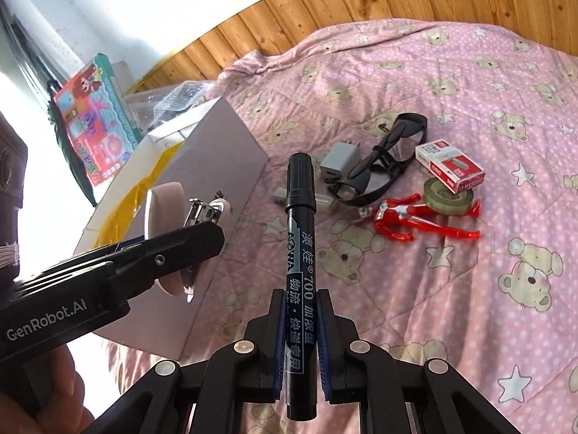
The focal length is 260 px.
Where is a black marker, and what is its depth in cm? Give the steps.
Location: (301, 205)
Edge pixels: (286, 286), (315, 286)
Apparent size = 315 − 286 = 29 px
True size ≈ 1.3 cm
Distance from the camera = focal length × true size ÷ apparent size = 260 × 1.3 ÷ 29 = 11.7 cm
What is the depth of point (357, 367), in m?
0.07
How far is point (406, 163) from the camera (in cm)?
24.7
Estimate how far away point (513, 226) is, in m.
0.16
